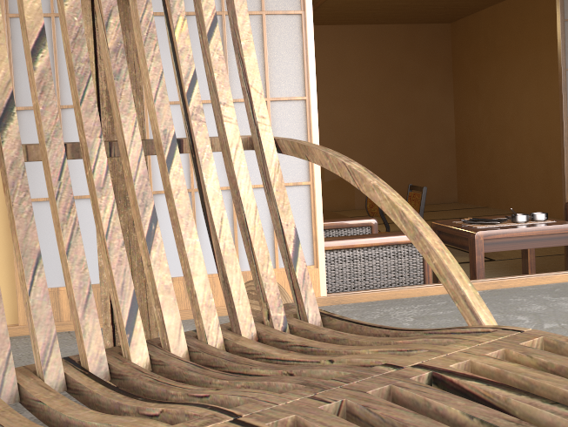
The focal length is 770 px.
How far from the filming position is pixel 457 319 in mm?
2322

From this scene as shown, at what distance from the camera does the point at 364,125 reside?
10.4m

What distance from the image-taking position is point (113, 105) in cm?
117

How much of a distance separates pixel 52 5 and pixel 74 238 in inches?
62.2

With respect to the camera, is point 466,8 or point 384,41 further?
point 384,41

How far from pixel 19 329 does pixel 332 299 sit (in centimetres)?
101

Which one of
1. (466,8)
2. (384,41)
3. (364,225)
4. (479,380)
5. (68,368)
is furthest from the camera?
(384,41)

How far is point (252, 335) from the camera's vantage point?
1160 mm

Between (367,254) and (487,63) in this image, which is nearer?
(367,254)

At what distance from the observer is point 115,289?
1.07 metres

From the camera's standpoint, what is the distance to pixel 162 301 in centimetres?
110

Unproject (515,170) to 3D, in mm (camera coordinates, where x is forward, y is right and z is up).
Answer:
(8993, 2738, 509)

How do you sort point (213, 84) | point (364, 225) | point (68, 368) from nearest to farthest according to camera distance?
point (68, 368) < point (213, 84) < point (364, 225)

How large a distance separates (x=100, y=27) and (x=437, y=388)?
0.75 m

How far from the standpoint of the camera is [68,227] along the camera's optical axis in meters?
1.06

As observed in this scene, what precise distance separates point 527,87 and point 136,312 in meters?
8.19

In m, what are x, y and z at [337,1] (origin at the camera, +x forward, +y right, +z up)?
(8.53, 0.59, 2.37)

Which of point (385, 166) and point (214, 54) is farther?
point (385, 166)

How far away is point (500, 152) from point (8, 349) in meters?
8.94

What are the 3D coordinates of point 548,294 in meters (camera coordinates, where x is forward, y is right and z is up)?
(2.60, 0.90, -0.27)

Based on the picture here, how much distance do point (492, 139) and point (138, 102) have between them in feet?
28.3

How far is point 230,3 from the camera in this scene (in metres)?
1.32

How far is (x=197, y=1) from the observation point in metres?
1.28
